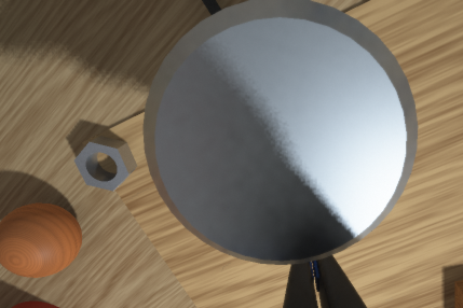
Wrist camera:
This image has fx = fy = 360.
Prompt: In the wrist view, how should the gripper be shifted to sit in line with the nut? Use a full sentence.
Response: In the wrist camera view, aligning the jaws with the nut takes a move of 11.8 centimeters to the left and 2.2 centimeters up.

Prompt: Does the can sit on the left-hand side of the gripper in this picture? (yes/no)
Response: yes

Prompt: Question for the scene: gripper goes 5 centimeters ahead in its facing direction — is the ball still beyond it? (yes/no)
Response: no

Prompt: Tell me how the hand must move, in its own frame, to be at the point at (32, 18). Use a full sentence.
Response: From the current fingertip position, the point at (32, 18) is reached by moving 13.8 centimeters to the left, 10.1 centimeters up and 5.6 centimeters forward.

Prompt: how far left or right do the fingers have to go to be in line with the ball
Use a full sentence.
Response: The lateral shift required before the jaws line up with the ball is 14.2 centimeters to the left.

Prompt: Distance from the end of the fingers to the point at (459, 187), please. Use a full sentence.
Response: Measured from the fingertips, the point at (459, 187) is 11.2 centimeters away.

